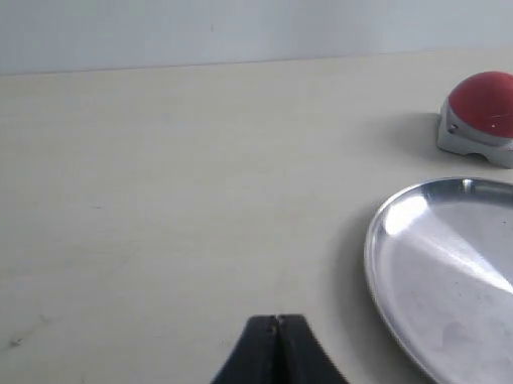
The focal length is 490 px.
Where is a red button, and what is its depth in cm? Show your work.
Position in the image: (494, 103)
Edge pixels: (488, 133), (499, 71)
Size in pixels = √((499 - 488)² + (133 - 71)²) = 63 px
True size ≈ 6.8 cm
Distance = focal length · true size / size in pixels = 490 · 6.8 / 63 = 52.9 cm
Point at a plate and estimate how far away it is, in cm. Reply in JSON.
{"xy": [481, 266], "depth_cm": 41.3}
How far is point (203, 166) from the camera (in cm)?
46.7
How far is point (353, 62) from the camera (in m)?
0.666
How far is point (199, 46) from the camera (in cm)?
59.5
